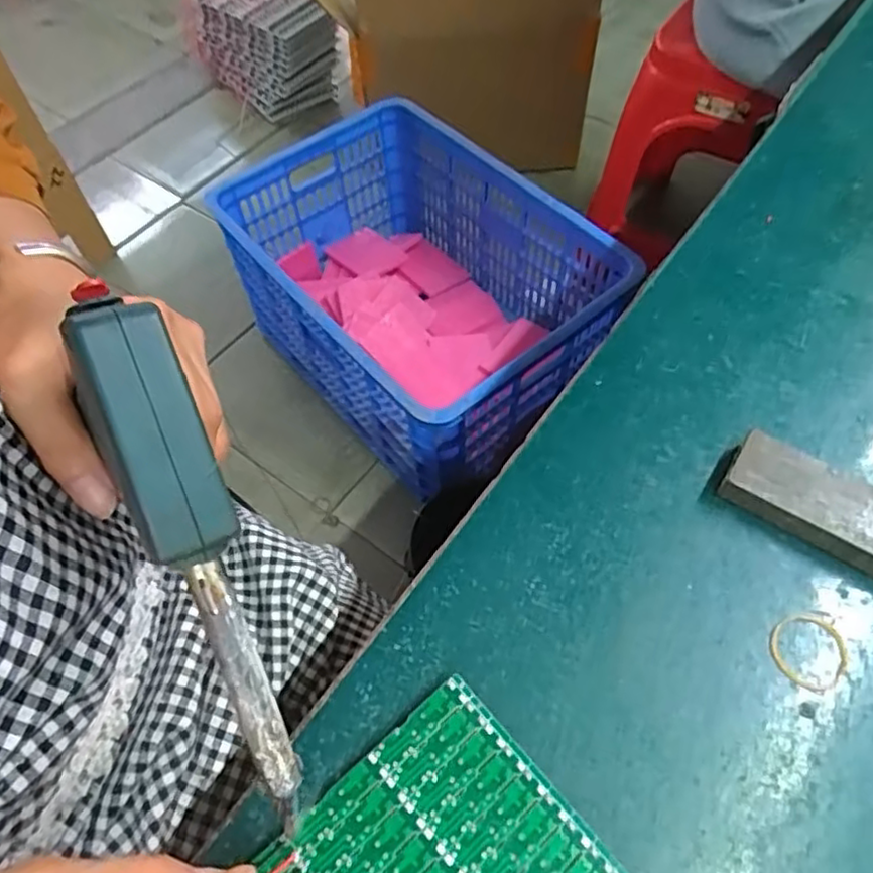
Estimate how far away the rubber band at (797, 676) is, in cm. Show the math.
Opposite edges: (812, 613), (812, 692)
Actual span: about 3.3 cm
Apparent span = 692 - 613 = 79 px
Focal length: about 670 px
Distance = focal length * actual span / apparent span = 670 * 3.3 / 79 = 28.0 cm
